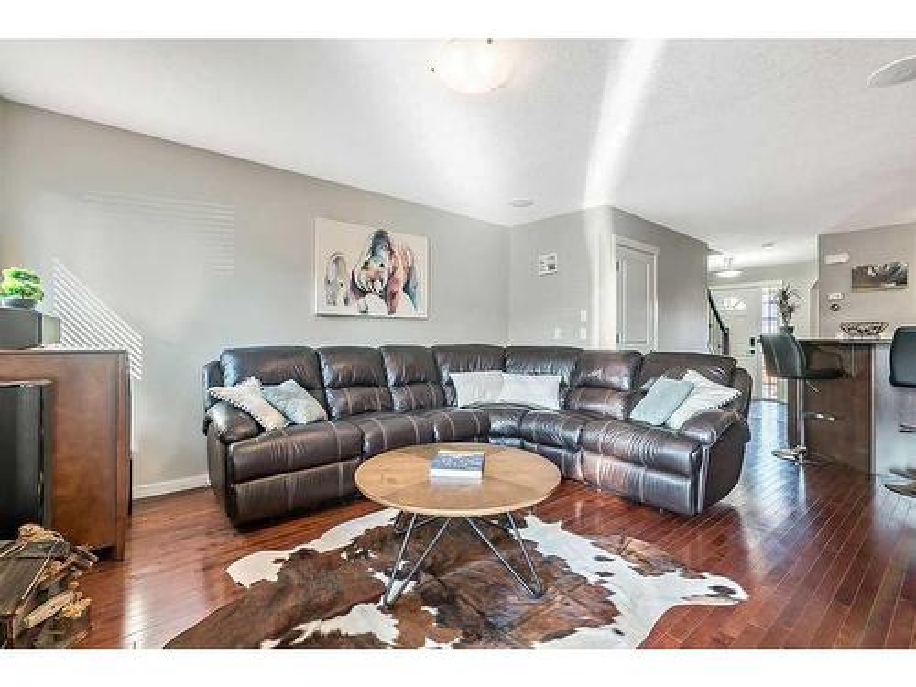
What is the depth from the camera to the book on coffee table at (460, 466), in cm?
191.4
